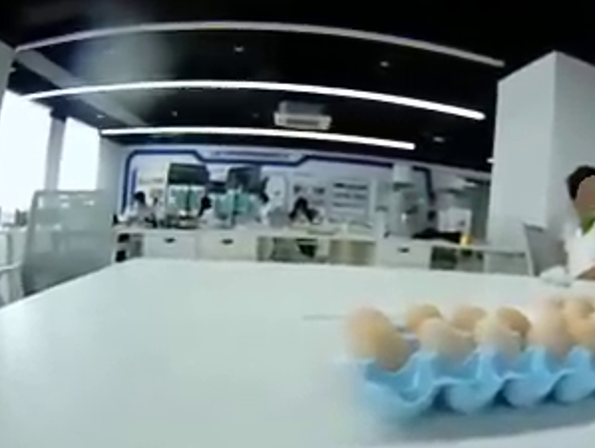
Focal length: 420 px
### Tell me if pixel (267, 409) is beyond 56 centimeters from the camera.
no

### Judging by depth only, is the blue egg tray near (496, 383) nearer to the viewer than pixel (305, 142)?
yes

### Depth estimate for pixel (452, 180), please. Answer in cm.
548.4 centimeters

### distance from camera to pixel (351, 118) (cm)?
575.5 centimeters

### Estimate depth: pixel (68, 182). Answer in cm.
623.8 centimeters

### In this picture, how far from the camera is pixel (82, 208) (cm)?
189.0 centimeters

